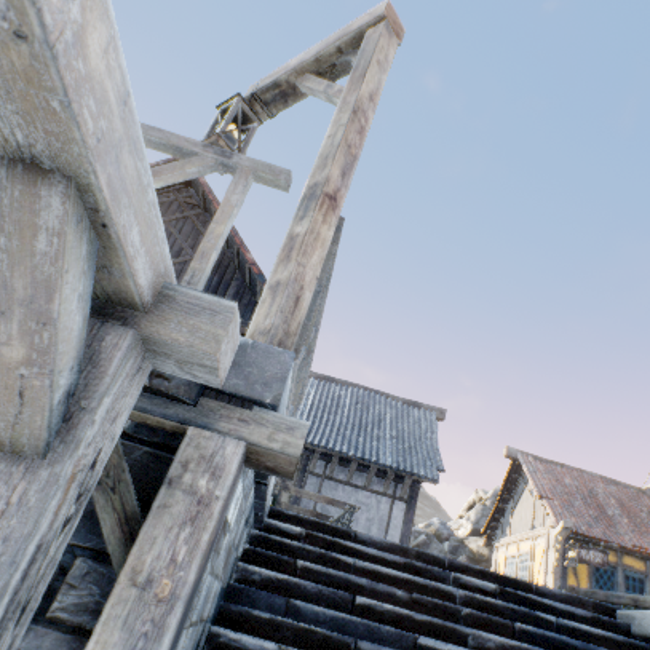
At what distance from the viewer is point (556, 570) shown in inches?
514

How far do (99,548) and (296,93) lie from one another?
12.8 feet

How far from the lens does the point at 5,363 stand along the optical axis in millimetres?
1248

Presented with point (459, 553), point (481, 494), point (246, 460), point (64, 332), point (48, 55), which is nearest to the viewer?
point (48, 55)

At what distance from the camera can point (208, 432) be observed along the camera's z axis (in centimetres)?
222

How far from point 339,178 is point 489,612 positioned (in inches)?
185

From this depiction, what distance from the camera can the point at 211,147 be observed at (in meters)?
3.03

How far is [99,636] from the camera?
168 centimetres

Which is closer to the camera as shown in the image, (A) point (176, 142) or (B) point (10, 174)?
(B) point (10, 174)

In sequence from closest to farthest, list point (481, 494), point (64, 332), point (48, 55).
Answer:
point (48, 55) < point (64, 332) < point (481, 494)

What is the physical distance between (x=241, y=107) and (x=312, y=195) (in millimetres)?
1801

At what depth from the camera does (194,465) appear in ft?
6.93

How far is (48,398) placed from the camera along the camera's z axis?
49.9 inches

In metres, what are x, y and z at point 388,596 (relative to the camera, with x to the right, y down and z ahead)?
(0.64, 2.72, 4.86)

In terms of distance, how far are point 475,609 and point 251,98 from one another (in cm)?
546

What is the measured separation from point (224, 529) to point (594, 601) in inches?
212

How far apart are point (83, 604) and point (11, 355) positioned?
3.71 ft

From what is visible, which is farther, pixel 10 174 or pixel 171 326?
pixel 171 326

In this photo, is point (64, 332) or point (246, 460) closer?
point (64, 332)

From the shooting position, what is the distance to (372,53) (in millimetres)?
3667

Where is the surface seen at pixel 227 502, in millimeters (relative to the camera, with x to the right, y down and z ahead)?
(-415, 767, 2150)

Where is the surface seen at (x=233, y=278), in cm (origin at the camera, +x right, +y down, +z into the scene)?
(-165, -80, 952)

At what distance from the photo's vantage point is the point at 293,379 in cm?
297
